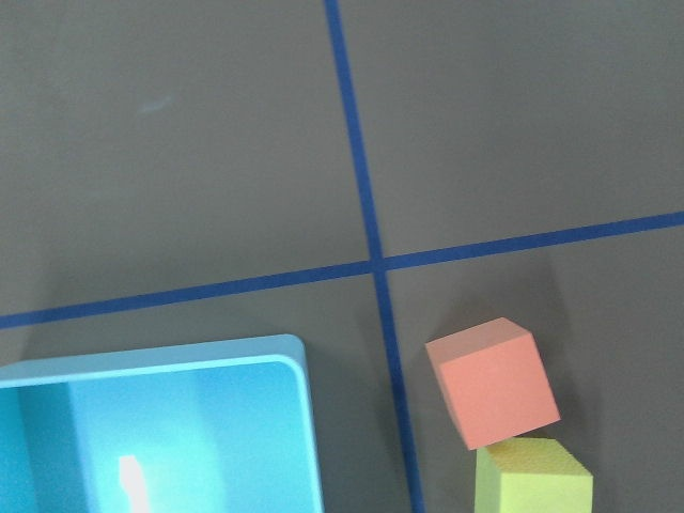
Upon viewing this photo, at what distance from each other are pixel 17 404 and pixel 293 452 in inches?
8.41

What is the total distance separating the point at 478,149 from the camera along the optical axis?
14.42 inches

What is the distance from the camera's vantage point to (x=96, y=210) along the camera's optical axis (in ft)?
1.218

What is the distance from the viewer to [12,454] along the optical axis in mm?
369

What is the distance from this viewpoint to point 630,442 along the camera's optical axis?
0.380m

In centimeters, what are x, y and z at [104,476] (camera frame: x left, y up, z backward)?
(18.4, -16.8, -38.2)

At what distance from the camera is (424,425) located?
1.248 feet

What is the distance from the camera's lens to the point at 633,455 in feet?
1.248

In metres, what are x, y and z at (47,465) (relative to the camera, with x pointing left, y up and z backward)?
(0.228, -0.160, -0.382)

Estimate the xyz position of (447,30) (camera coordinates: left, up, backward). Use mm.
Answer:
(-77, 166, -360)

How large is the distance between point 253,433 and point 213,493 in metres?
0.057

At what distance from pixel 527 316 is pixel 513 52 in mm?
195

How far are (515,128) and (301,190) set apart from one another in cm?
16.4

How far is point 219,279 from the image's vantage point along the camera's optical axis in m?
0.374

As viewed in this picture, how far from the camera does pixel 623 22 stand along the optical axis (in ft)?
1.178

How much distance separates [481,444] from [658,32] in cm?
32.0

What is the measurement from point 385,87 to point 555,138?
0.429 ft

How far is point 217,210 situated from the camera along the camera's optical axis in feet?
1.216
